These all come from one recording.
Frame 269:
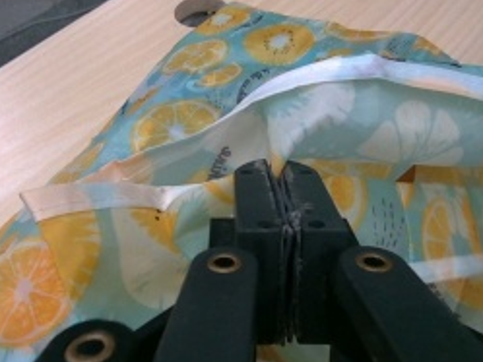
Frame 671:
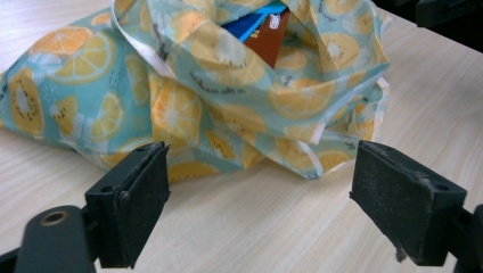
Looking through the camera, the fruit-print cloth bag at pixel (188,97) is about 15.4 centimetres away.
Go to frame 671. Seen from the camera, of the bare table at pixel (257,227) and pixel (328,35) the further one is pixel (328,35).
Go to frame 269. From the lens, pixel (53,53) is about 36.1 centimetres away.
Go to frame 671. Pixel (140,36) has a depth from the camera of 15.3 centimetres.
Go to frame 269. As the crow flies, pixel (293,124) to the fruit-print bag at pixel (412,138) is 4.4 centimetres.
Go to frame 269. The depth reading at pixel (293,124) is 15.1 centimetres.
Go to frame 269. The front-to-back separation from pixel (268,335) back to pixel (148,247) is 8.8 centimetres.
